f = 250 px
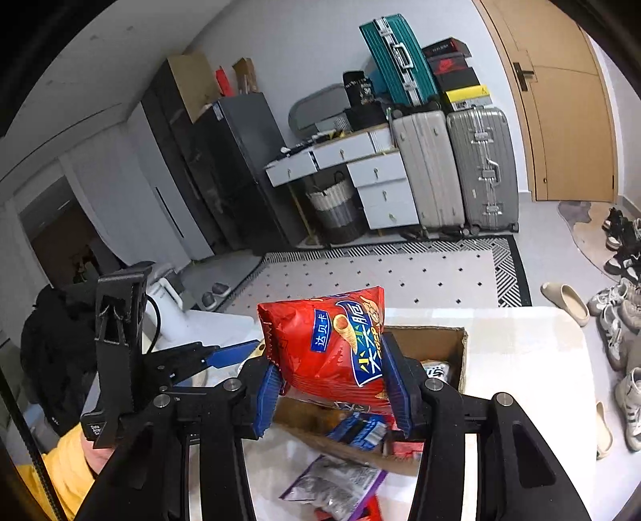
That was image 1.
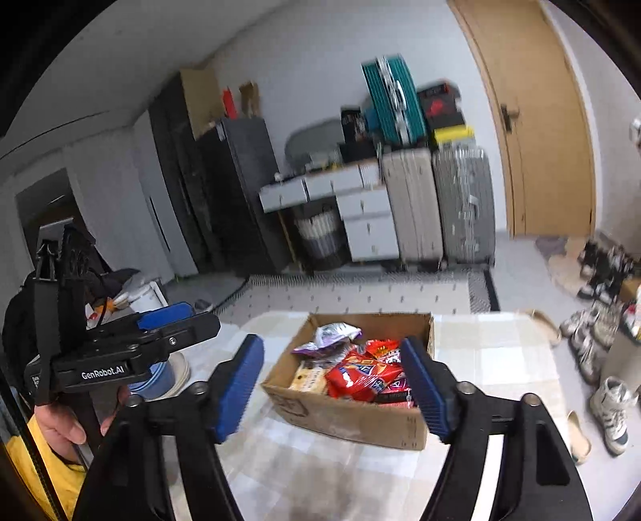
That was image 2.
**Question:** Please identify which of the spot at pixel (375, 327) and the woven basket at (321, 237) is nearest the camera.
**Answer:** the spot at pixel (375, 327)

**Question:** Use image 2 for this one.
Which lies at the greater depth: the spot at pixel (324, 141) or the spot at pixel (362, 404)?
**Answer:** the spot at pixel (324, 141)

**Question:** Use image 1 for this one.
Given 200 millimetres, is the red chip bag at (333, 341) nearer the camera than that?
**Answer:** yes

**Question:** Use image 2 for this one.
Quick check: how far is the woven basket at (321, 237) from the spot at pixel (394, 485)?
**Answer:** approx. 1851 millimetres

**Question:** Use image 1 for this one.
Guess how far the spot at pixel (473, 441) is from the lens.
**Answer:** approx. 212 millimetres

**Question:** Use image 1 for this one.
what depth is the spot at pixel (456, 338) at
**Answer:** approx. 273 millimetres

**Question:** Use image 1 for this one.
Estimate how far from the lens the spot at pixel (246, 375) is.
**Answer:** approx. 83 millimetres

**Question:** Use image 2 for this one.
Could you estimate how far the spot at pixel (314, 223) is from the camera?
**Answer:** approx. 1916 millimetres

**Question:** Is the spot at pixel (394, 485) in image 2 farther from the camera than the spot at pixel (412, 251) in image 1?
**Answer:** no

